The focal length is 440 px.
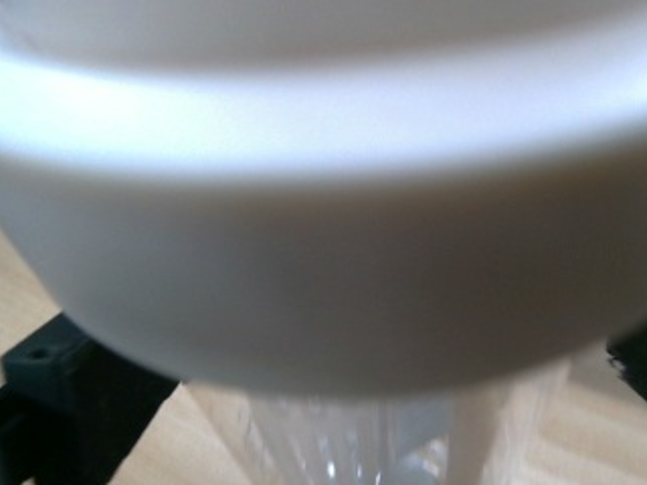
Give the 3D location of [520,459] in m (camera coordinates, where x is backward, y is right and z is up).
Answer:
(-0.162, 0.075, -0.083)

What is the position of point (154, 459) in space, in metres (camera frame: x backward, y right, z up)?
(-0.185, -0.069, -0.089)

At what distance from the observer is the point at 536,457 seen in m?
0.161

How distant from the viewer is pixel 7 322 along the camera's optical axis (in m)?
0.254

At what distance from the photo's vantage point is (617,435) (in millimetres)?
162

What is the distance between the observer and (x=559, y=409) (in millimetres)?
173

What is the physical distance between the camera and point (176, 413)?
0.198 metres

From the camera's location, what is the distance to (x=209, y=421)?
19.4cm

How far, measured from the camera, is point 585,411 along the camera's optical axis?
6.74 inches

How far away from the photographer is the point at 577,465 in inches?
6.17

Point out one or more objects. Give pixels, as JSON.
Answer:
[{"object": "smooth lid", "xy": [358, 203]}]
